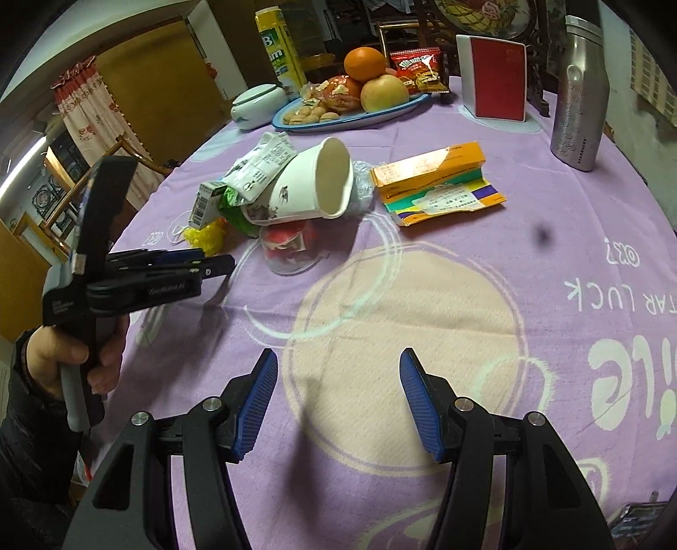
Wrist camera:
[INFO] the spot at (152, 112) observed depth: 124.0 centimeters.
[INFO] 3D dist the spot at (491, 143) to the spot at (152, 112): 221.3 centimeters.
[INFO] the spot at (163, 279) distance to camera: 13.8 centimeters.
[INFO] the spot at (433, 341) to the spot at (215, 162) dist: 50.0 centimeters.
